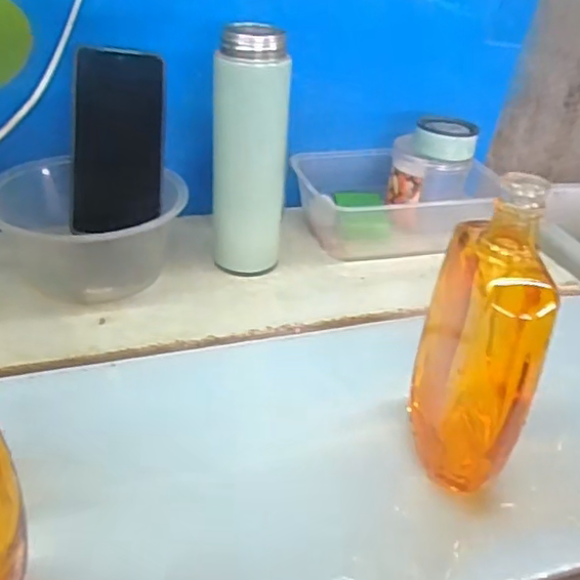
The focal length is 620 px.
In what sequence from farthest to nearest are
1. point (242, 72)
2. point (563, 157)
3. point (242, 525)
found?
point (563, 157) → point (242, 525) → point (242, 72)

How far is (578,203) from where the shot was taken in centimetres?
80.8

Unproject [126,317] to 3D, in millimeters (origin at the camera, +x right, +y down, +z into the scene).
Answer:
(-136, 23, 516)

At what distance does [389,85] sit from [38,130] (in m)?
0.374

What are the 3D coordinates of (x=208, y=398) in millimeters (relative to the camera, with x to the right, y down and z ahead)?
(-84, 112, 640)

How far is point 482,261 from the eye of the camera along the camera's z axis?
34.4 centimetres

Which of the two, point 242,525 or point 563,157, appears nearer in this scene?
point 242,525

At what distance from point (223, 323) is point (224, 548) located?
0.253m

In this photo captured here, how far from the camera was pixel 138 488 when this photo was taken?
0.608 m

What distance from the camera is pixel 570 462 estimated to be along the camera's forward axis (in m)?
0.428

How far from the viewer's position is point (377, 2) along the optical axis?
0.636 meters

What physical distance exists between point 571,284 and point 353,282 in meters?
0.221

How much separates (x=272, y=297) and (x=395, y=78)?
0.996 ft

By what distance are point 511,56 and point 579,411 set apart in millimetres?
410

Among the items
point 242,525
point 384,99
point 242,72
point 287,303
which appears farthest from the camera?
point 384,99

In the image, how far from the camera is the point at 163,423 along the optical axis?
2.041 feet

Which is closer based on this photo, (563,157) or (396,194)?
(396,194)

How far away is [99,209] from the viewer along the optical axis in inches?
20.62

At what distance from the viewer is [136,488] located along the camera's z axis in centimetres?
60.7

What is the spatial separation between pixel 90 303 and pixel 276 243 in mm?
177

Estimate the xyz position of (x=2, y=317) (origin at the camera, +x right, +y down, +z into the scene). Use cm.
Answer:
(-23.1, 2.2, 49.7)

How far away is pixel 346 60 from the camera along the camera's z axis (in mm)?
662

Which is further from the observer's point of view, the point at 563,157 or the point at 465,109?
the point at 563,157
